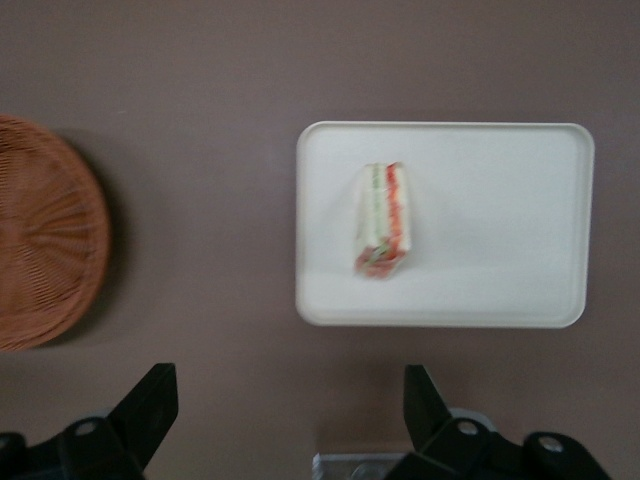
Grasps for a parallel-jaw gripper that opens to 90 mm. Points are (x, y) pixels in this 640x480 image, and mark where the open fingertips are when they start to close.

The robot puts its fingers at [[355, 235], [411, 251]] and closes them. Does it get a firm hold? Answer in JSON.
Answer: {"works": true}

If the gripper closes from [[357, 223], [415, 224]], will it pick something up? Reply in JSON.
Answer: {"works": true}

